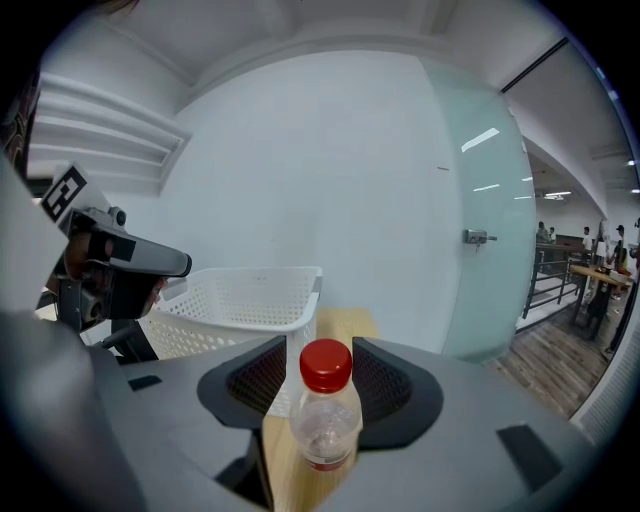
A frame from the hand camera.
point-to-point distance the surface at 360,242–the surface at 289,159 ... 26 in
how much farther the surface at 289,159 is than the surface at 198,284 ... 17 in
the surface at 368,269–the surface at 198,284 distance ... 31 in
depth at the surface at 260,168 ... 33 in
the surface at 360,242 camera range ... 33 in
